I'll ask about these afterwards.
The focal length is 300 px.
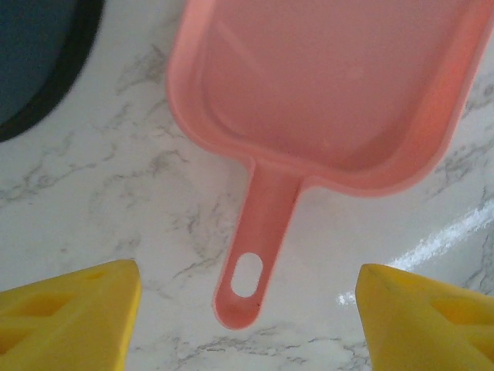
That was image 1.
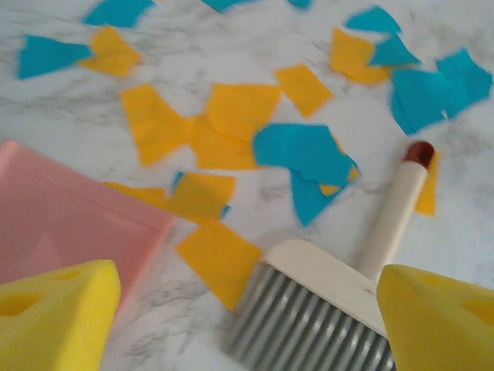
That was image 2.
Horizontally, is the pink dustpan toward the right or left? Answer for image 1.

right

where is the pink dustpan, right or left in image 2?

left

